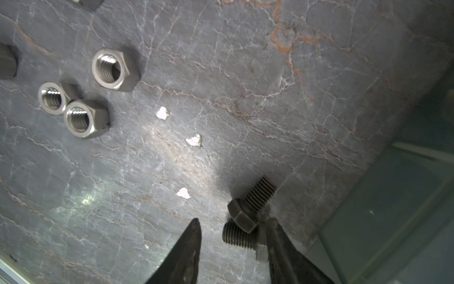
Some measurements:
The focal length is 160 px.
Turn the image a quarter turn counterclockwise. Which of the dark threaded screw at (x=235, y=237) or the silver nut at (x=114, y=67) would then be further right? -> The dark threaded screw.
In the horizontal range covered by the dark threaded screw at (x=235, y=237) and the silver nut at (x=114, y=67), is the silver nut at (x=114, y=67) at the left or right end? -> Left.
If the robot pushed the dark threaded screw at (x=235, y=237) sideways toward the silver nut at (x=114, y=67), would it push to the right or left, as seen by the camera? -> Left.
